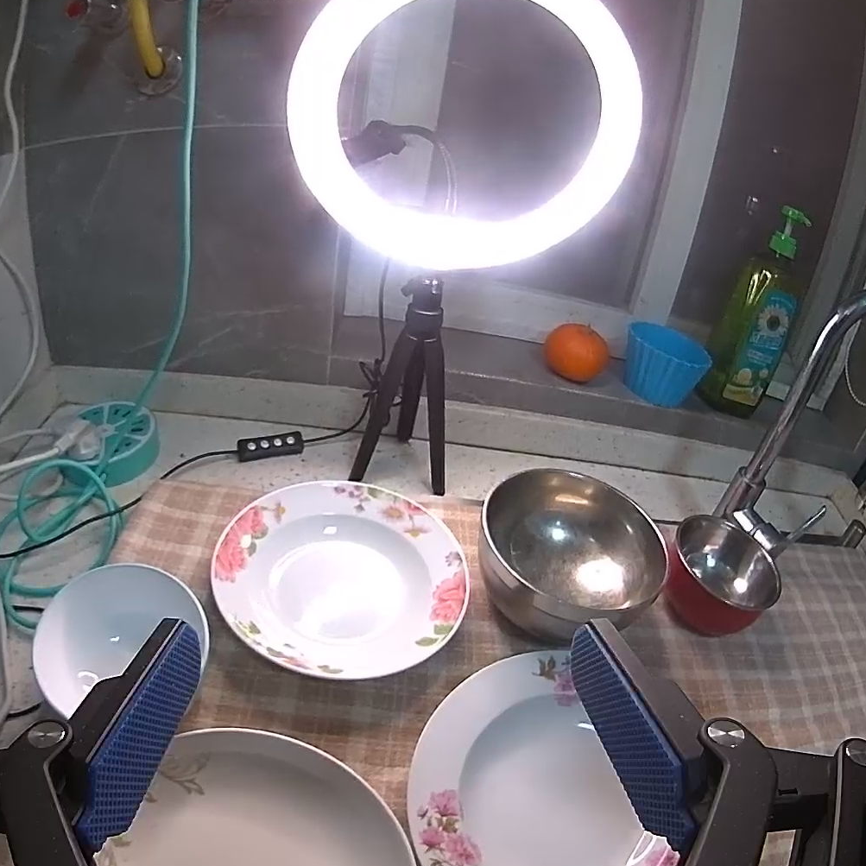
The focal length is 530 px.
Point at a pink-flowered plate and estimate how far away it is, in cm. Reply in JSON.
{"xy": [340, 581], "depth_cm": 38.8}
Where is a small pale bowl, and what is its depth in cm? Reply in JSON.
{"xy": [91, 631], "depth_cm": 28.4}
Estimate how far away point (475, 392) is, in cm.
57.5
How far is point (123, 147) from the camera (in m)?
0.403
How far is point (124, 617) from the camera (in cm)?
29.7
